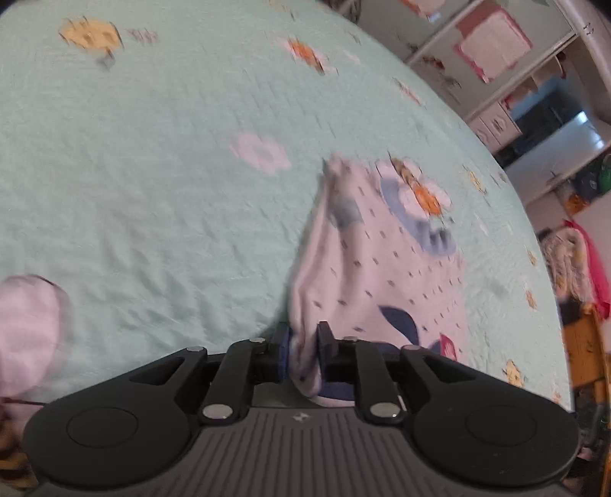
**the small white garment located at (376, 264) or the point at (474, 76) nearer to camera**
the small white garment located at (376, 264)

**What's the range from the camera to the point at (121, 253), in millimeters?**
135 millimeters

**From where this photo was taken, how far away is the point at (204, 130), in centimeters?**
21.2 centimeters

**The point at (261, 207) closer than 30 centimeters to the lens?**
yes

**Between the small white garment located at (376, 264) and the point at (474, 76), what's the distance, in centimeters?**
245.2 centimeters

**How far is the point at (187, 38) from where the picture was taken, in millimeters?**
266 millimeters

